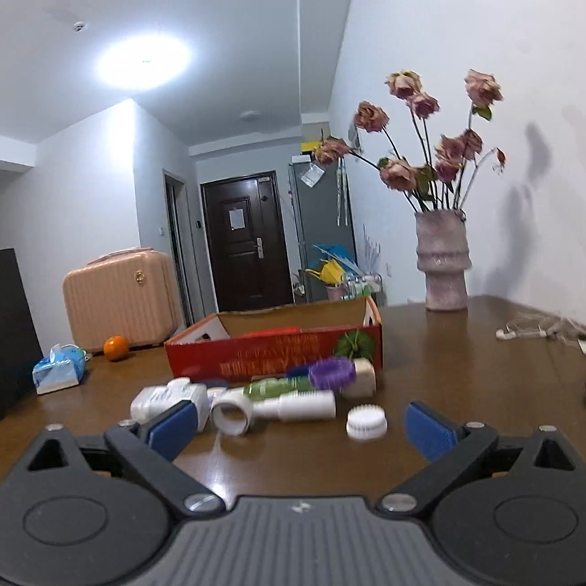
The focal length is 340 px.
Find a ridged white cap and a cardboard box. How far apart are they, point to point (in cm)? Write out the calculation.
Ridged white cap: at (366, 420), depth ≈ 31.7 cm
Cardboard box: at (275, 354), depth ≈ 48.2 cm
Gap in the image plane ≈ 11.4 cm
Depth gap = 48.2 - 31.7 = 16.5 cm
Straight-line distance = √(gap in the image plane² + depth gap²) = √(11.4² + 16.5²) = 20.1 cm
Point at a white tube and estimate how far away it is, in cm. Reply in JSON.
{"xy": [277, 408], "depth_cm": 36.6}
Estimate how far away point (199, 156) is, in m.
4.60
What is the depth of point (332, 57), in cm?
222.7
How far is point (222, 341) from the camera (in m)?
0.48
